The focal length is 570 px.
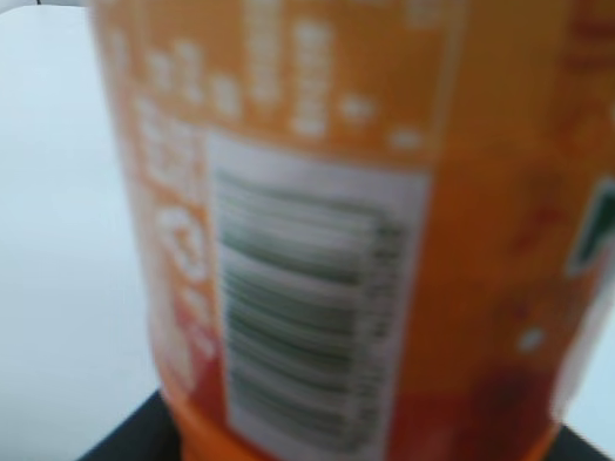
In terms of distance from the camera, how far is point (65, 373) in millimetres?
224

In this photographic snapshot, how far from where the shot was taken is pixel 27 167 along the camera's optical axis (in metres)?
0.33

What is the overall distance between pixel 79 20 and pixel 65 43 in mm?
53

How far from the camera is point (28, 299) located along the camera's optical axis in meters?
0.25

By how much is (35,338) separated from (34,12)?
386mm

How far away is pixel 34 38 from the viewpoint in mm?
472

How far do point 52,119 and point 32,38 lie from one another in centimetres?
14.1

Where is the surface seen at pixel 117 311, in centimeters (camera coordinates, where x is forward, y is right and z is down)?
(25.2, -8.1, 3.5)

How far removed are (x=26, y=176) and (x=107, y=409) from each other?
0.546 feet

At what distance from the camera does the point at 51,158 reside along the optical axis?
0.34 m

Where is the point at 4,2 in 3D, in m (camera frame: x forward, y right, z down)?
(0.573, -0.292, -0.220)

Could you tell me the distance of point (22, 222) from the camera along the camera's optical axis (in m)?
0.29

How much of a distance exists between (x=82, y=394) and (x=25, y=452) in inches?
1.03

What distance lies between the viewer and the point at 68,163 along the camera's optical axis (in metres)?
0.34

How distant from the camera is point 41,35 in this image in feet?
1.57

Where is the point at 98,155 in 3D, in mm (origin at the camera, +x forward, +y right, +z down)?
(346, -123, -44)

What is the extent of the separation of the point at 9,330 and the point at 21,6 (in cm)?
45.8

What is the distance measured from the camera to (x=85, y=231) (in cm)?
29.1
